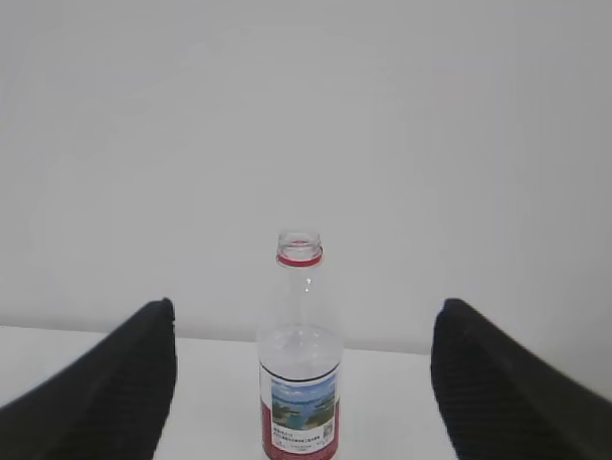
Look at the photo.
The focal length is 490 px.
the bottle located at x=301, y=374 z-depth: 34.6 centimeters.
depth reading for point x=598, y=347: 54.6 centimeters.
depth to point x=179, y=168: 51.6 centimeters.
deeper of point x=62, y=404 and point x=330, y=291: Point x=330, y=291.
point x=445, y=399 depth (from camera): 11.0 centimeters.
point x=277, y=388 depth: 35.5 centimeters.
